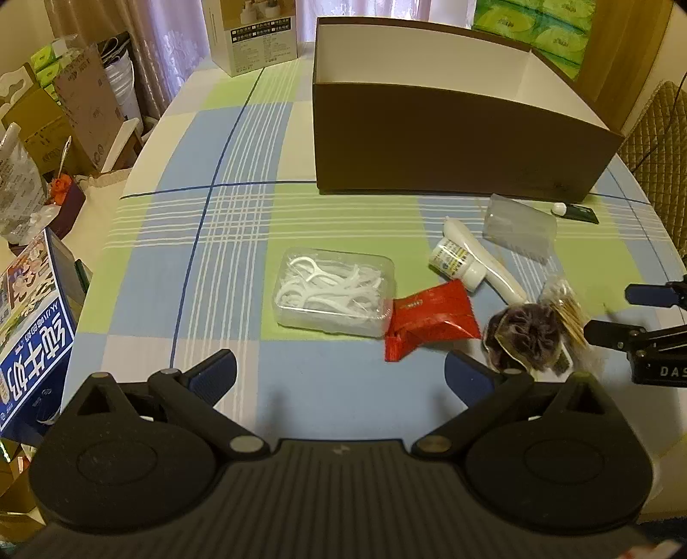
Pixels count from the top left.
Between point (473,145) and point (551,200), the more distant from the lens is point (551,200).
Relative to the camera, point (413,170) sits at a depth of 291 mm.
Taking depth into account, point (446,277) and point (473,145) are 125 mm apart.
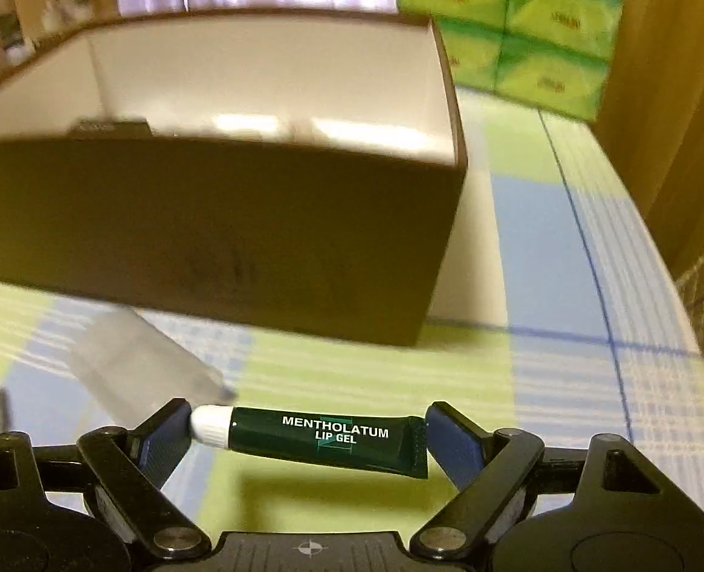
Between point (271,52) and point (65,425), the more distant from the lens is point (271,52).
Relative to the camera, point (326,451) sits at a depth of 119 mm.
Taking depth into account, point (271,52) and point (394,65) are 110 mm apart.
